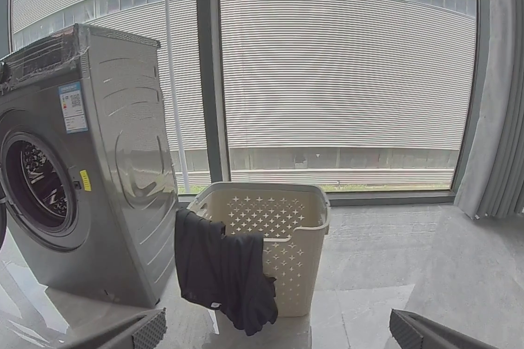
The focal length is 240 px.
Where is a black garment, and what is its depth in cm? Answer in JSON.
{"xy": [225, 270], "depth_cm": 56.9}
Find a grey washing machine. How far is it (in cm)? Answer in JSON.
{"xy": [122, 142], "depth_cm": 56.6}
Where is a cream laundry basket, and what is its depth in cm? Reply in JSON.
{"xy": [299, 207], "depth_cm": 78.5}
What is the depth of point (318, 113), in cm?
120.8
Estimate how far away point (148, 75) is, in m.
0.668
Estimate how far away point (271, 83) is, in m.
1.140
